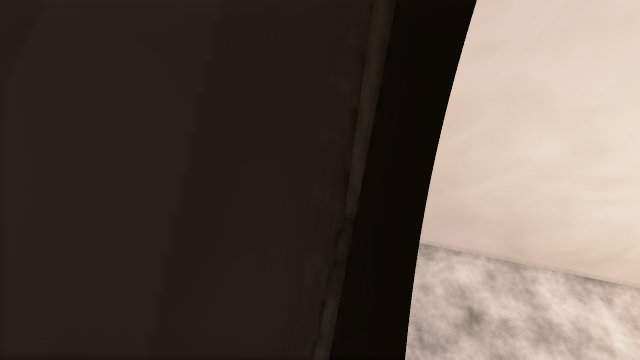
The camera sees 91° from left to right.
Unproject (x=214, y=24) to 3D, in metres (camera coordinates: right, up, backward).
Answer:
(-0.047, 0.069, -0.140)

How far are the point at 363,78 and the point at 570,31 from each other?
71.9cm

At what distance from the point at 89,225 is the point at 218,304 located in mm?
131

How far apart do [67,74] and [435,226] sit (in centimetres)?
207.0

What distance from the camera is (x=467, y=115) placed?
132.2 cm

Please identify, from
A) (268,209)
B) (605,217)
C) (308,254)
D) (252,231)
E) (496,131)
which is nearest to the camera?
(252,231)

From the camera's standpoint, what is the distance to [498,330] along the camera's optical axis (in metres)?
1.808

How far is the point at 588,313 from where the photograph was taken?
1.876 m

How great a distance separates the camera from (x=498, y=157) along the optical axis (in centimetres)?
145.2

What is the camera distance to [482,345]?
1.758 metres

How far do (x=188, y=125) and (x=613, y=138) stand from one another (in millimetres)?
1664

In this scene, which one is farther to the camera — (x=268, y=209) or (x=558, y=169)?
(x=558, y=169)

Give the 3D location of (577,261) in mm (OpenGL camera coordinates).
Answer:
(1563, -495, -1915)

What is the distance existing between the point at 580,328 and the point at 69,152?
8.195ft

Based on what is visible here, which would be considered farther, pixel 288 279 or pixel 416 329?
pixel 416 329

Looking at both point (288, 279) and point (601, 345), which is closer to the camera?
point (288, 279)

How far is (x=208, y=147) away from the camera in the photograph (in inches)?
6.08

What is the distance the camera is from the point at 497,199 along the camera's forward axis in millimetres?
1663

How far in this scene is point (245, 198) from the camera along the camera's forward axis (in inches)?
8.59

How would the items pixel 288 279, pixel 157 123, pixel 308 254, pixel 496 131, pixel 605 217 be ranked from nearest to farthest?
pixel 157 123 → pixel 288 279 → pixel 308 254 → pixel 496 131 → pixel 605 217

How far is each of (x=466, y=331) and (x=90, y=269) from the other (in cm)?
210.6

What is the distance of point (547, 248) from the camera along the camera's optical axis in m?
1.884

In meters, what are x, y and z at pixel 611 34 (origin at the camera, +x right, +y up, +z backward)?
(0.914, 0.456, -0.989)
